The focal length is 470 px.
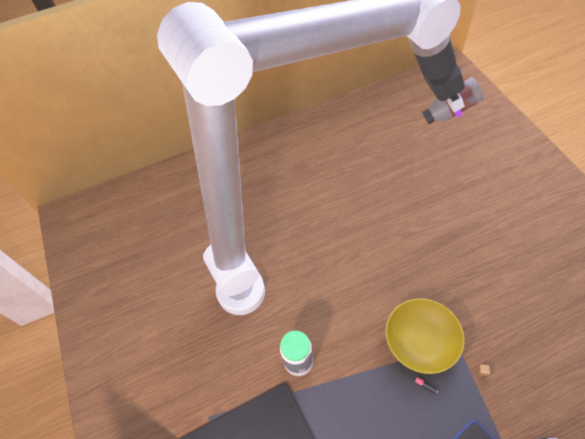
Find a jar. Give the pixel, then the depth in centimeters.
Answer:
(296, 353), 86.5 centimeters

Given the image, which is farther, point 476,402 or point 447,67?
point 476,402

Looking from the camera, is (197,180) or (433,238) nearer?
(433,238)

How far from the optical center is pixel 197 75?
51.0cm

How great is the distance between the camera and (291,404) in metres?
0.917

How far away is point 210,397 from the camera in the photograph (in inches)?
37.27

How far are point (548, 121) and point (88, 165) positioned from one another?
202.4 cm

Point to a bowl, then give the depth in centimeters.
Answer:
[425,336], 97.8 centimeters

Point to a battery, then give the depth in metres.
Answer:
[426,385], 0.920 metres

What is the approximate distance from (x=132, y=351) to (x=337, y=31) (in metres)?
0.775

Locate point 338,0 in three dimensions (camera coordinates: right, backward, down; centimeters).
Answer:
(10.9, -111.9, -52.4)

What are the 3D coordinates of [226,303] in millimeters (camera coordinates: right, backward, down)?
(-144, -1015, 182)

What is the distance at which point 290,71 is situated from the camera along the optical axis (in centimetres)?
123.0

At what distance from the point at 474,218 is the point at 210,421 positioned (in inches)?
29.43

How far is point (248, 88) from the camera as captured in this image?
1.216 metres

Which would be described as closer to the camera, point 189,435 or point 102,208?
point 189,435

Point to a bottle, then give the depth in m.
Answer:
[444, 108], 0.912 m

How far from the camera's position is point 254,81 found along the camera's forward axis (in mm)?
1208

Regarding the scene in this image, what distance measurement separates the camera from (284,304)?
1.041 metres

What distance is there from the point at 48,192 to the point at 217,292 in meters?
0.553

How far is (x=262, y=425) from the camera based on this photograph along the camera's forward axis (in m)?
0.901
